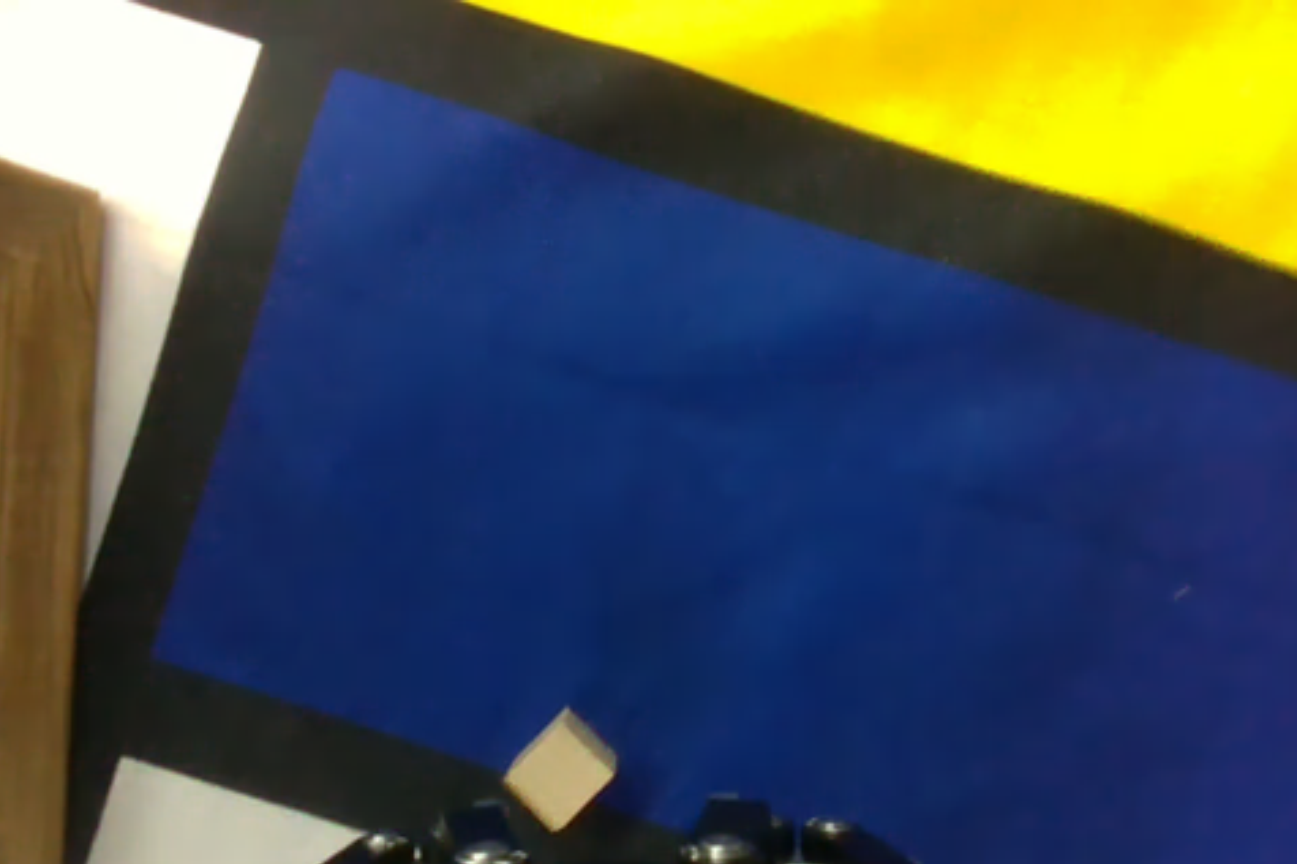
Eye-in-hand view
> Quick one: depth of the tiny tan wooden cube in cm? Just the number.
30.1
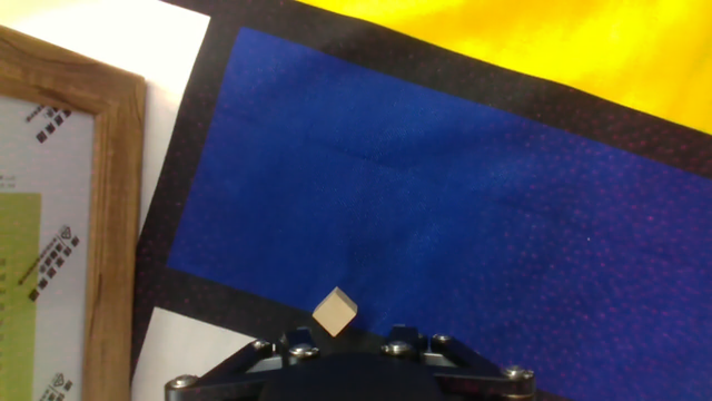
> Quick one: depth of the tiny tan wooden cube in cm? Just the number.
30.1
